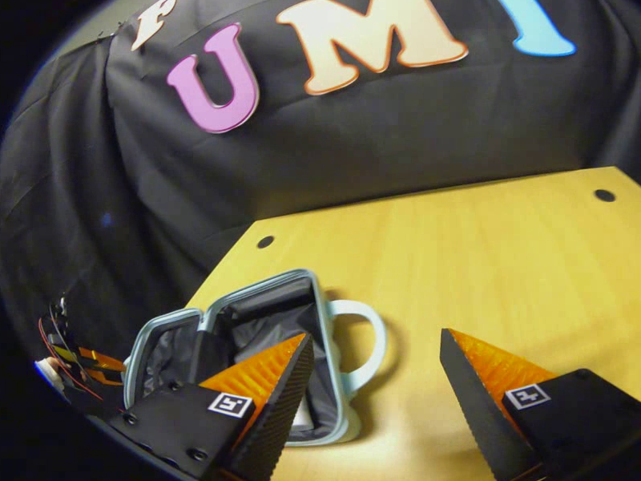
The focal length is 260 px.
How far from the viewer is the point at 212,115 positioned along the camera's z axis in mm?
573

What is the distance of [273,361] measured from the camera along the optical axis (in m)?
0.12

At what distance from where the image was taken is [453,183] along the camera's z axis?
542mm

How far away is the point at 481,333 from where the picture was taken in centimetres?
26.5

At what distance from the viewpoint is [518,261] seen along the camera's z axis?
0.32m

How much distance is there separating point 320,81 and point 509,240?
0.54m

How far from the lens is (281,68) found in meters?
0.46

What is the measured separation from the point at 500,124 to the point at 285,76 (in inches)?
19.93

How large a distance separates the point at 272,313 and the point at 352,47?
2.038 feet

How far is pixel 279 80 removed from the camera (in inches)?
19.11

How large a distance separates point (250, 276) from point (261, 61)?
592 mm

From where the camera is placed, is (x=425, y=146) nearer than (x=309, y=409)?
No

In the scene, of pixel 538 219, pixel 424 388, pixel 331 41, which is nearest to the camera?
pixel 424 388

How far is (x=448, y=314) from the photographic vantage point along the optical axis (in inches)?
12.38

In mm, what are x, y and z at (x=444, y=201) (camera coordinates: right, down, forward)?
(283, -102, 532)

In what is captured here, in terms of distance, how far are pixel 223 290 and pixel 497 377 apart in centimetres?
62.4

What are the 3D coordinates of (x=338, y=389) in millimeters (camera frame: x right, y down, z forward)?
(10, 181, 233)

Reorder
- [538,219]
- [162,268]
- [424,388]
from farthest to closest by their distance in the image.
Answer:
[162,268] → [538,219] → [424,388]

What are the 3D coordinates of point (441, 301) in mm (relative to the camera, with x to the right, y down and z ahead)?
(175, 105, 340)

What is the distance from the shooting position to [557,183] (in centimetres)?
38.9

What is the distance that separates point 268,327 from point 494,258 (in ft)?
1.31

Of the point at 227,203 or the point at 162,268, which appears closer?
the point at 227,203

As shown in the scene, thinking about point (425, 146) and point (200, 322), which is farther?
point (425, 146)
